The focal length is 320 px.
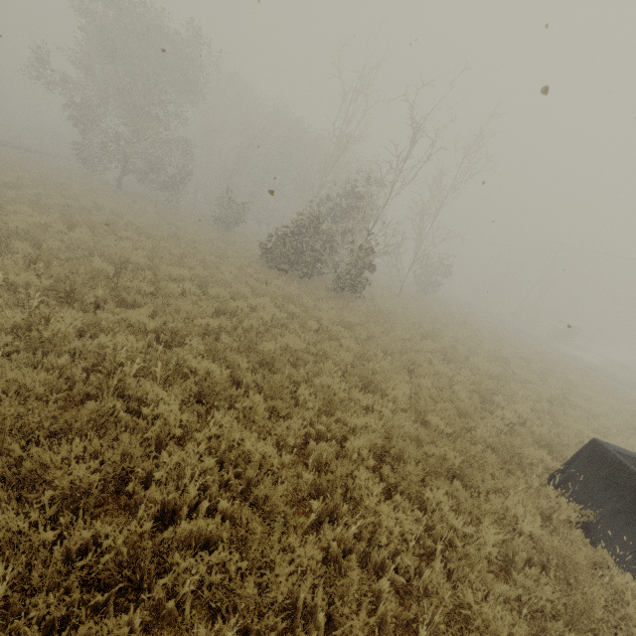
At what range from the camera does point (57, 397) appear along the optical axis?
4219mm

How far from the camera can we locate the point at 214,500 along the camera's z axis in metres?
3.66

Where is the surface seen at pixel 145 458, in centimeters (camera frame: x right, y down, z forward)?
(-204, 166, 376)

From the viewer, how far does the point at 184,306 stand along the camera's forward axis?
7.76 metres

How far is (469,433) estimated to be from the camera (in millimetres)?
7266

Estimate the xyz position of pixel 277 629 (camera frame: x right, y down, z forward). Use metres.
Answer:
(-0.34, 2.62, 2.68)

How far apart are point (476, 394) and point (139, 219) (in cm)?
1778

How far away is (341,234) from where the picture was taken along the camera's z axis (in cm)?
1797

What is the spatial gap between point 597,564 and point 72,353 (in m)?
8.79

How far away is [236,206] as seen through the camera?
25.0m

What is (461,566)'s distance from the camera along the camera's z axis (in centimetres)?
368

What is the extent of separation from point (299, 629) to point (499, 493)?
14.5 ft

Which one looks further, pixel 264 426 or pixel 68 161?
pixel 68 161

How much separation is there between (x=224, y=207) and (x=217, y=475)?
2409 centimetres

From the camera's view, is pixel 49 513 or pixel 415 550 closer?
pixel 49 513

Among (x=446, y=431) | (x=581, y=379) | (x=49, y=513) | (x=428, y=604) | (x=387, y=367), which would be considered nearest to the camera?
(x=49, y=513)

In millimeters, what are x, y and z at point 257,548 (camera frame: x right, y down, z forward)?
(-559, 2138, 2955)

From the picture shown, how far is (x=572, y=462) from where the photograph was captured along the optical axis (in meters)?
6.14

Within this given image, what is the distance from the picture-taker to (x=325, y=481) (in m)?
4.03

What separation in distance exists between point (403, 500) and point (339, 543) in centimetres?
157

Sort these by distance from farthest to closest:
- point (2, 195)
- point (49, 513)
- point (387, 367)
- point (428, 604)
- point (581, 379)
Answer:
point (581, 379), point (2, 195), point (387, 367), point (428, 604), point (49, 513)

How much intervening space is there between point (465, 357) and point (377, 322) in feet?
13.8

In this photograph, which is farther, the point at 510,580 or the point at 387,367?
the point at 387,367
